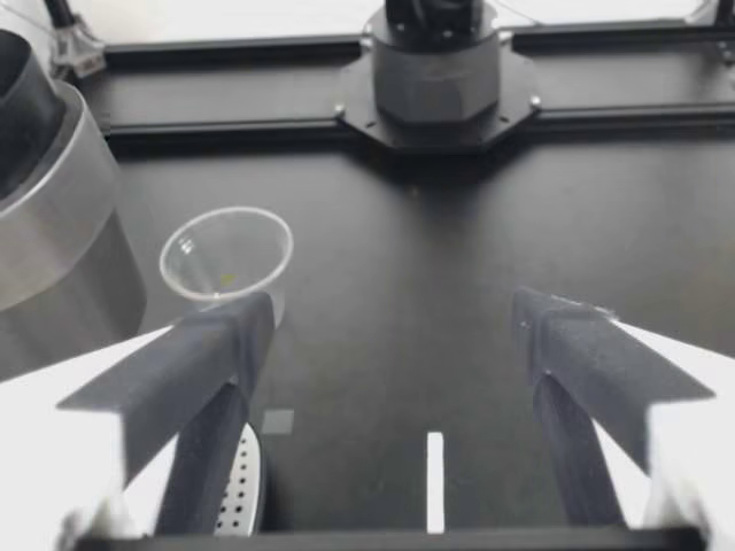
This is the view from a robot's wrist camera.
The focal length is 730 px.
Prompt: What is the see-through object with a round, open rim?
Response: A clear cup

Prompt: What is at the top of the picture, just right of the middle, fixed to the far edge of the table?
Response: It is the base of a robot arm, mounted on a dark plate.

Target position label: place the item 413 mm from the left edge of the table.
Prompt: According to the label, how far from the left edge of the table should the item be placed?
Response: The item should be placed 413 mm from the left edge of the table.

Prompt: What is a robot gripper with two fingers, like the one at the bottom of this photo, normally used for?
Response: It is used for grasping and holding objects.

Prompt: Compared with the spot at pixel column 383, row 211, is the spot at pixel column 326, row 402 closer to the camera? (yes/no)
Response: Yes.

